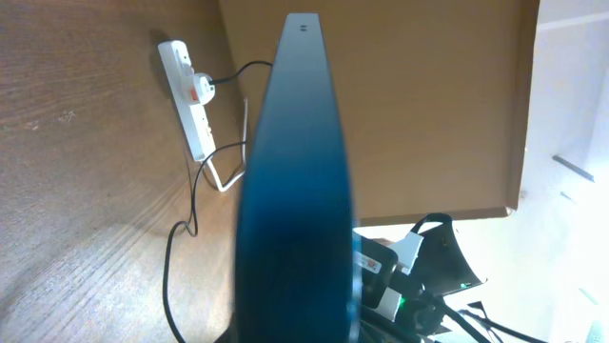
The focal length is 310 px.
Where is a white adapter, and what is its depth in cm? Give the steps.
Position in the image: (193, 90)
Edge pixels: (178, 41), (212, 152)
Apparent span = sqrt((212 - 178)^2 + (152 - 41)^2) = 116 px
Physical span ≈ 19.8 cm
Depth = focal length * physical span / apparent span = 310 * 19.8 / 116 = 52.9 cm
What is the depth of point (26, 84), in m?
0.27
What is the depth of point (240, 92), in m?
0.88
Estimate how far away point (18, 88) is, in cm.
26.4
